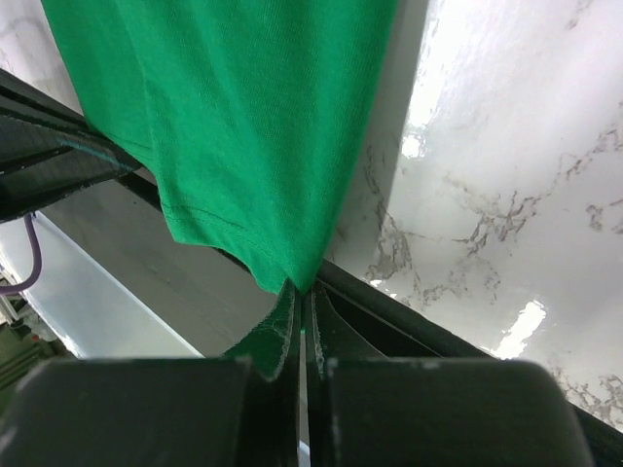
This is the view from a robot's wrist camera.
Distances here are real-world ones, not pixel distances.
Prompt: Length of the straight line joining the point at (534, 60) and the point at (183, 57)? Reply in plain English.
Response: The point at (183, 57) lies at a distance from the point at (534, 60) of about 0.108 meters.

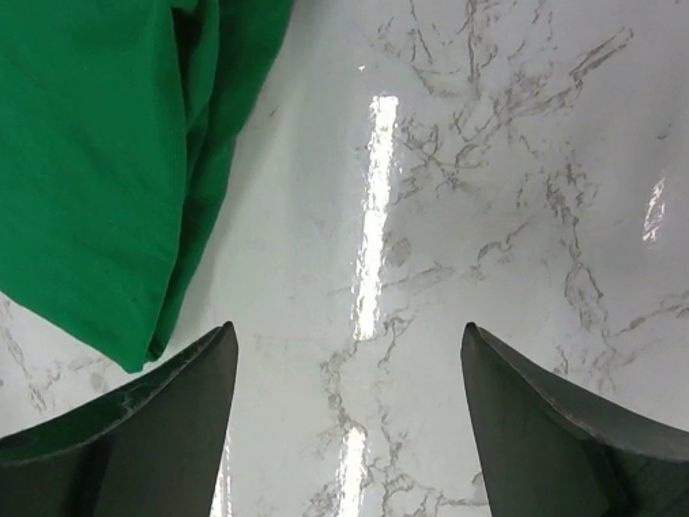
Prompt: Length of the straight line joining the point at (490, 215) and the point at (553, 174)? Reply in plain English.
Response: The point at (553, 174) lies at a distance from the point at (490, 215) of about 0.024 meters.

